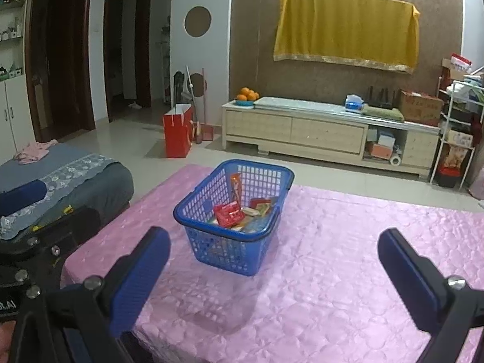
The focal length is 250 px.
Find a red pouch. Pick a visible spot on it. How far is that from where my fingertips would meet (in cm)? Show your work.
Where the fingertips would meet: at (275, 225), depth ≈ 12.9 cm
Red pouch: at (230, 213), depth ≈ 52.6 cm
Ahead = object depth - fingertip depth = 52.6 - 12.9 = 39.7 cm
Right of the fingertips ≈ -9.4 cm
Down from the fingertips ≈ 8.8 cm
Straight-line distance = √(ahead² + right² + down²) = √(39.7² + (-9.4)² + 8.8²) = 41.7 cm
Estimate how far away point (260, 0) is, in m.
1.89
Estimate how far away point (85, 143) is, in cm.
208.7
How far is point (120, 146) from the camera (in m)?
2.07
